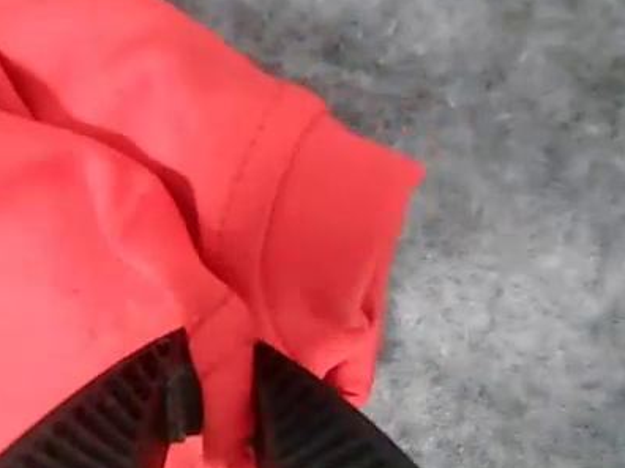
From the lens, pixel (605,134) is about 0.142 m away.
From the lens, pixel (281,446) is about 0.102 m away.
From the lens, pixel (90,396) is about 0.105 m away.
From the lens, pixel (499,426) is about 0.174 m away.
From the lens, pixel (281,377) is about 0.117 m away.
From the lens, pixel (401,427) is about 0.173 m away.
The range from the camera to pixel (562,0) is 0.131 m.
